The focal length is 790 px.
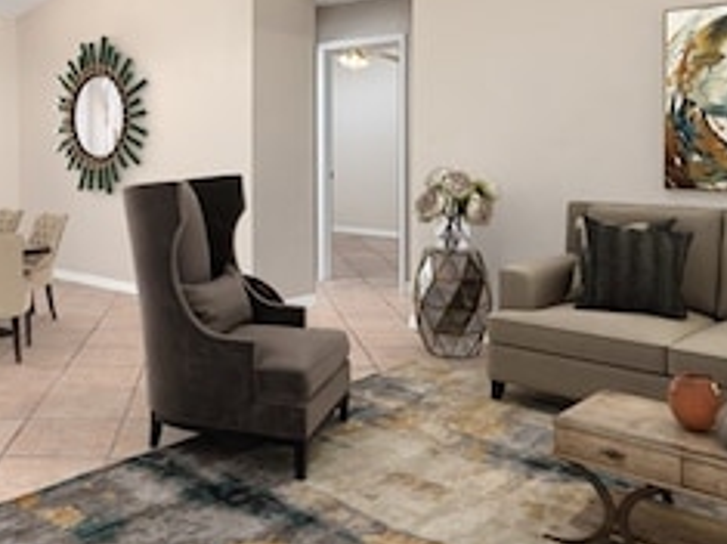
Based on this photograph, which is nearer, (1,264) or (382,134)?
(1,264)

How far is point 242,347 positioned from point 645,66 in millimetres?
3101

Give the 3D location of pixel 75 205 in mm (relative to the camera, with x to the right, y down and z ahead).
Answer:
(-2812, -639, 7297)

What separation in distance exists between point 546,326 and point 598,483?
140cm

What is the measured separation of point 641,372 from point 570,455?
1.28 metres

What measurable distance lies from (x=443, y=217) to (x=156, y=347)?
244 centimetres

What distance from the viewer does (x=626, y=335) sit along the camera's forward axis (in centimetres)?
412

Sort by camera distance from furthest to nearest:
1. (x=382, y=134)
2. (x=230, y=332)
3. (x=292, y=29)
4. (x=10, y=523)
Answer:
(x=382, y=134) → (x=292, y=29) → (x=230, y=332) → (x=10, y=523)

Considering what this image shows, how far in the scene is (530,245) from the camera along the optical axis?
5.49m

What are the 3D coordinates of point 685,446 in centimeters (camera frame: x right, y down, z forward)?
(93, 50, 276)

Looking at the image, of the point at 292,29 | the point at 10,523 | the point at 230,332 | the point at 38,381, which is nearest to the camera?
the point at 10,523

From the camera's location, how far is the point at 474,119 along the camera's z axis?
556 cm

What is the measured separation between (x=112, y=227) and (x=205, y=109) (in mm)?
1532

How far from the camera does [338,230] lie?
11.5m

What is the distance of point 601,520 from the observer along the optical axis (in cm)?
323

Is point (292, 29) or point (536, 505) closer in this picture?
point (536, 505)

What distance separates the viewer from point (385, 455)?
12.2 ft

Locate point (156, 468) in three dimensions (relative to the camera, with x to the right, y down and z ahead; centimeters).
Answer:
(-91, 81, 341)

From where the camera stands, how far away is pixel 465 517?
3.20 meters

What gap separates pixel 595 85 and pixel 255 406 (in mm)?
3077

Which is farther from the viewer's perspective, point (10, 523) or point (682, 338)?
point (682, 338)

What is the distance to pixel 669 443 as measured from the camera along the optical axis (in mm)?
2781

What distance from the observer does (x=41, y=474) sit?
10.7 feet
